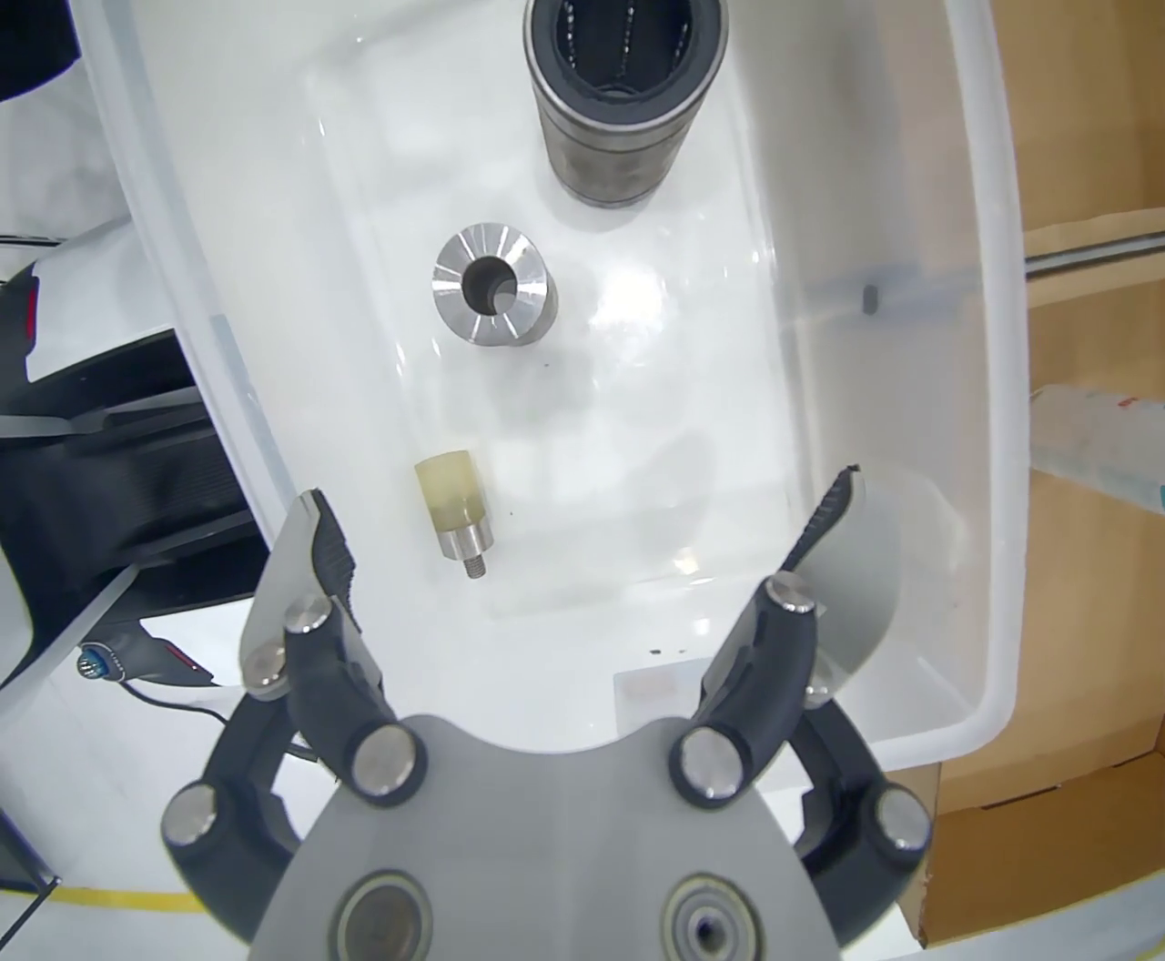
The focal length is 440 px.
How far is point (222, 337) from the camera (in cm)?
11.7
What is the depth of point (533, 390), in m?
0.20
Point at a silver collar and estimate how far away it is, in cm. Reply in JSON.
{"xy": [493, 286], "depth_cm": 15.1}
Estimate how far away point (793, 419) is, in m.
0.19
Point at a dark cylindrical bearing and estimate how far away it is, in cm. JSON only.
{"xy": [623, 98], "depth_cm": 10.9}
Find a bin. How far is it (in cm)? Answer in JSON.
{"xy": [988, 362], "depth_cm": 9.4}
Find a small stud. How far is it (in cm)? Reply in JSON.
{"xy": [454, 511], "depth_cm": 20.3}
